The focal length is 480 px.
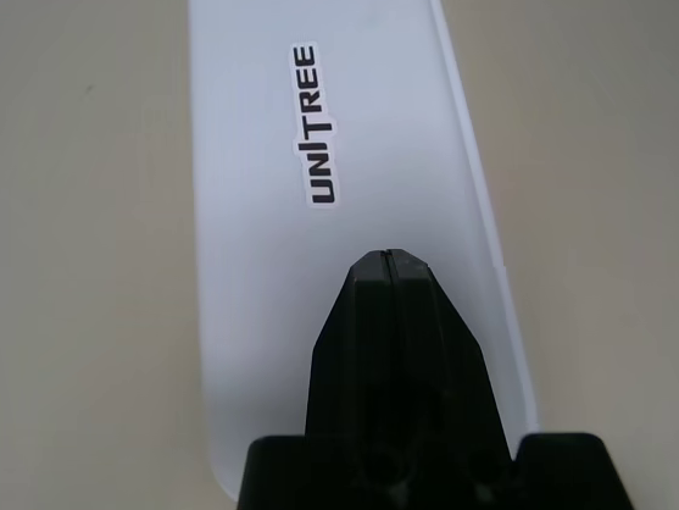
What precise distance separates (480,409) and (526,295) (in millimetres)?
71

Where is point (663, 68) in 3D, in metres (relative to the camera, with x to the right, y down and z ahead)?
(0.097, -0.056, 0.140)

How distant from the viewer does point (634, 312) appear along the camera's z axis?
12.6 centimetres

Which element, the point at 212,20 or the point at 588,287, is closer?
the point at 588,287

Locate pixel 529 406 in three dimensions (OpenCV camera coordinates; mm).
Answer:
(50, 40, 125)

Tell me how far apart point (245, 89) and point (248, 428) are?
101 mm

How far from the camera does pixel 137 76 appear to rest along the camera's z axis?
0.584 feet

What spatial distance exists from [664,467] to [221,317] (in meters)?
0.118

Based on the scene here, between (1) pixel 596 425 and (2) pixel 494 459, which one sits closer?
(2) pixel 494 459

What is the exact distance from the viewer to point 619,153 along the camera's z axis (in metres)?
0.138

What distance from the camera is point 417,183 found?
13.5cm

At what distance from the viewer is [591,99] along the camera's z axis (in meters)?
0.144

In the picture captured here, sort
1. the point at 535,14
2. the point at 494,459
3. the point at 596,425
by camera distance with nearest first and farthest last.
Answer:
the point at 494,459, the point at 596,425, the point at 535,14

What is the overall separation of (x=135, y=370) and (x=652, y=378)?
0.142m

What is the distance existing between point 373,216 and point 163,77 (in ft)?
0.328

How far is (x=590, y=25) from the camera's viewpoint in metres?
0.150

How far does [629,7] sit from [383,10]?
78 mm

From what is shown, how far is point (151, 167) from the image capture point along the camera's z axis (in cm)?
16.3

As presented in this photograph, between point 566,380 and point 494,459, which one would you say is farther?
point 566,380

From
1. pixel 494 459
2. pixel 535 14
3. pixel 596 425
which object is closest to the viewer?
pixel 494 459

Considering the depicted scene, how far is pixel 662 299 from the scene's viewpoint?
0.410 ft

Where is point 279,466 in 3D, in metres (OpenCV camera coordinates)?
(-0.007, 0.027, 0.061)

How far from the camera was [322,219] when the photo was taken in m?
0.135
